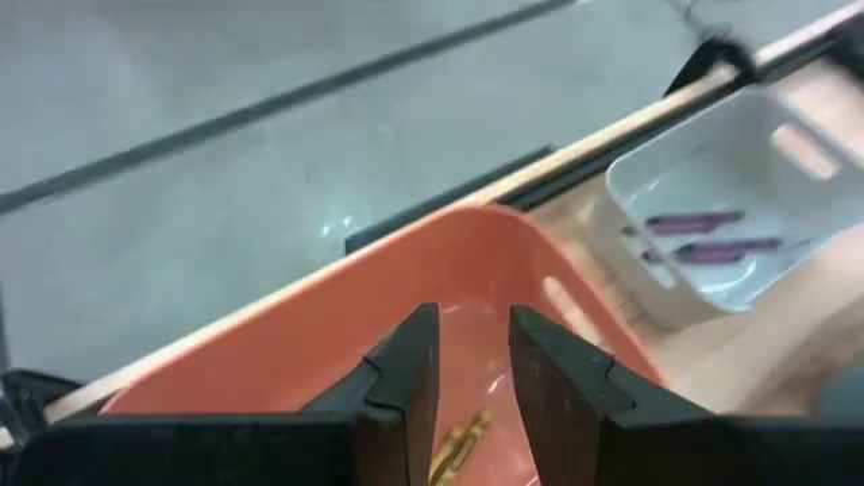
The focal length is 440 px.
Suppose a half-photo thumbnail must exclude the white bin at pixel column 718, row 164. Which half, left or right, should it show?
left
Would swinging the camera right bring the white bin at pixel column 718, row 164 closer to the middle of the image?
yes
